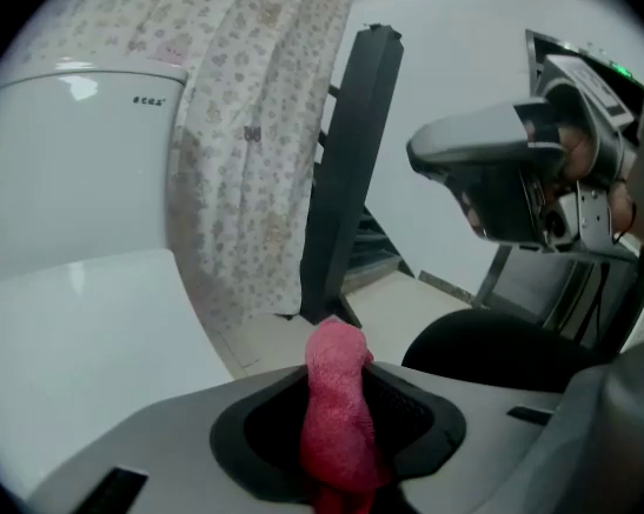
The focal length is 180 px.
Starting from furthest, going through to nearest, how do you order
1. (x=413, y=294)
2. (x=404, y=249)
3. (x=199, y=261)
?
(x=404, y=249) > (x=413, y=294) > (x=199, y=261)

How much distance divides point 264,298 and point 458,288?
181.2 cm

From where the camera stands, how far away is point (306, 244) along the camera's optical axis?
76.4cm

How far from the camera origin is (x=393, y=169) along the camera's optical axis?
1.776 m

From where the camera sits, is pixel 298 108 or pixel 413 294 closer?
pixel 298 108

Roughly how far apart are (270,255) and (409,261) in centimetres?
157.9

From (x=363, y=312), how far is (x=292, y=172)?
0.845m

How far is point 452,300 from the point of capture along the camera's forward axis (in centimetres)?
146.6

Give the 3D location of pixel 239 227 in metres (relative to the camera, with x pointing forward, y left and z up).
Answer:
(0.596, 0.287, 0.105)

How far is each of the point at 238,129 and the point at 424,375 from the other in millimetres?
656

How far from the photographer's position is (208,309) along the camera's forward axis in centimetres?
57.3

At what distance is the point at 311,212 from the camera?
2.370 feet

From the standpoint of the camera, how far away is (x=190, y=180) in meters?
0.412

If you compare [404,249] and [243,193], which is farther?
[404,249]

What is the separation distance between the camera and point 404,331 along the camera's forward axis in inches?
37.82

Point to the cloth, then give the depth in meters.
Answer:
(339, 415), 0.073 meters

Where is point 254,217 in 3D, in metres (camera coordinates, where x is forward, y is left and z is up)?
(0.636, 0.247, 0.148)

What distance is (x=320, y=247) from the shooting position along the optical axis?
72.2 cm

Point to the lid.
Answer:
(67,325)
